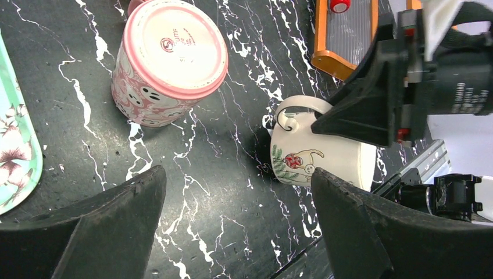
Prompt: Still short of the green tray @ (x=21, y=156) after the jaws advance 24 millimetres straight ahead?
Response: yes

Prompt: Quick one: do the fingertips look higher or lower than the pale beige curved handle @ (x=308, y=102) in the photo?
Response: In the photo, the fingertips appear lower than the pale beige curved handle @ (x=308, y=102).

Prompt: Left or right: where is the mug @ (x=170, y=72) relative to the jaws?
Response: Left, no doubt.

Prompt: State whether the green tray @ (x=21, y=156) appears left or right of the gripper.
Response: For the green tray @ (x=21, y=156), it's left.

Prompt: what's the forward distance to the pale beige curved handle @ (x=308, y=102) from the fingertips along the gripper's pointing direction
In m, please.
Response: About 0.131 metres along the axis.

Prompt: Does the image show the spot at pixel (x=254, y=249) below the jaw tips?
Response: Yes.

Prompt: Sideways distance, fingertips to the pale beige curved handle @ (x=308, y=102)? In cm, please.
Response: It comes to 7.7 centimetres to the right.

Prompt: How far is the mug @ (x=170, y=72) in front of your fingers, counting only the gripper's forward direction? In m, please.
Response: 0.079 metres or so.

